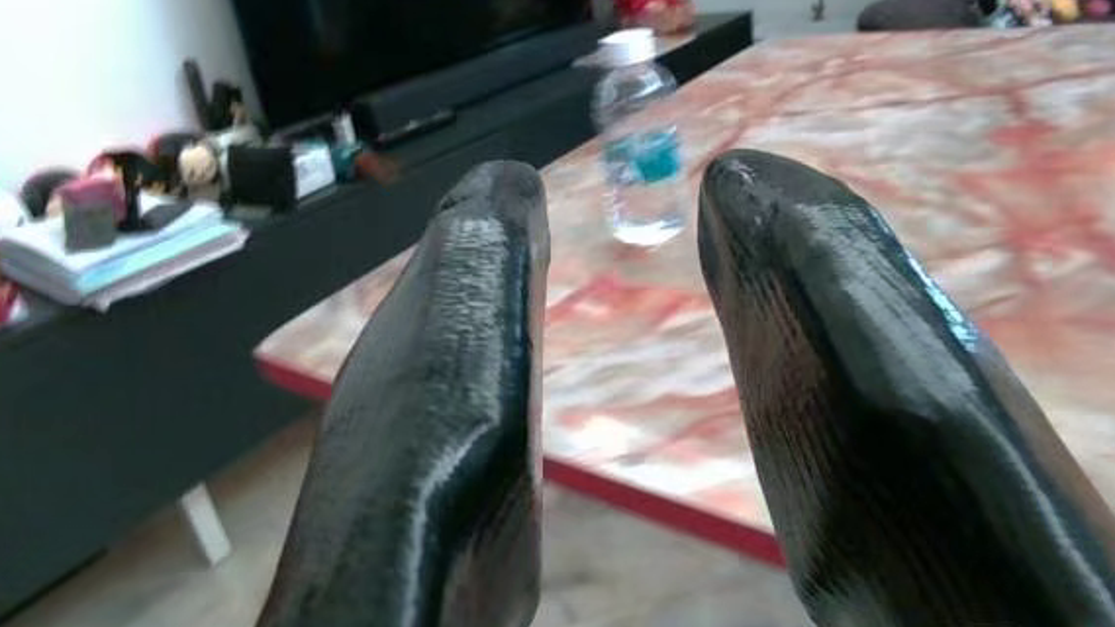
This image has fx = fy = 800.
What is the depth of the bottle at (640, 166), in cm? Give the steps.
Actual size ≈ 13.8 cm
Endpoints: (628, 29), (647, 246)
Size in pixels = sqrt((647 - 628)^2 + (246 - 29)^2) = 218 px
Distance from the camera = focal length * actual size / size in pixels = 800 * 13.8 / 218 = 50.6 cm
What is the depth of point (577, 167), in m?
0.71
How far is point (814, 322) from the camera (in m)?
0.07
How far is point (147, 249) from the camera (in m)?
1.04
